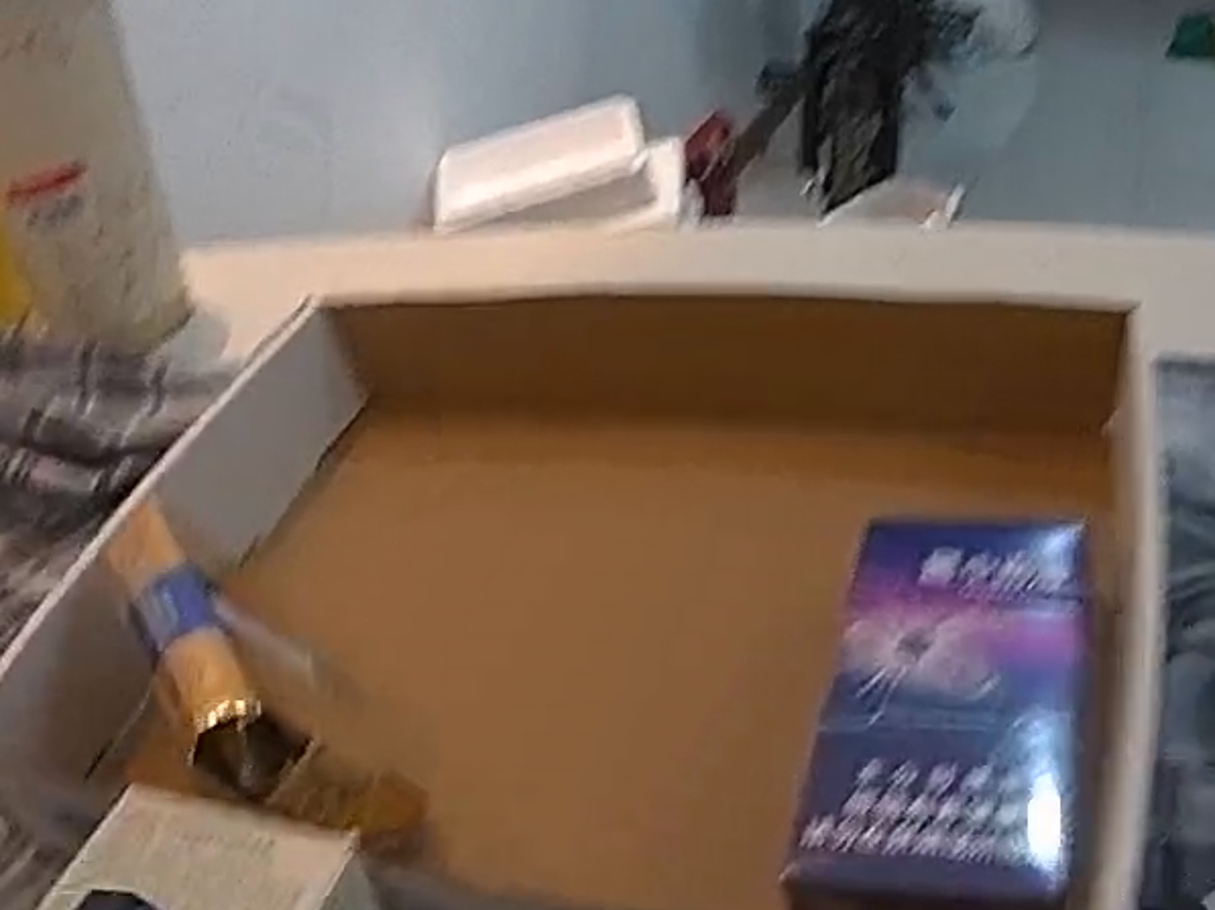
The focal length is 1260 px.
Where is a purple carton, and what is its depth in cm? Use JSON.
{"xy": [937, 815], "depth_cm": 21.5}
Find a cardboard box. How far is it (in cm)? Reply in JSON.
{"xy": [562, 530], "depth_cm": 32.8}
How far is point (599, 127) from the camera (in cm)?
143.5
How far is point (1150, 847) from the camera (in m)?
0.225
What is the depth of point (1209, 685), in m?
0.246
